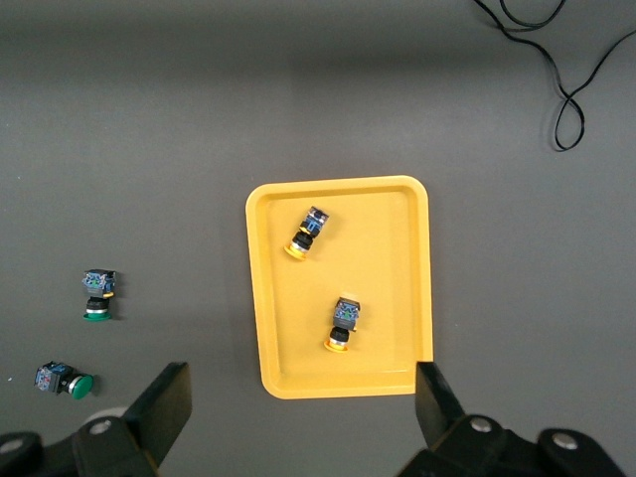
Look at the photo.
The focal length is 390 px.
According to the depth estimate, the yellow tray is 59.6 centimetres from the camera.
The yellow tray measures 26.5 centimetres across.
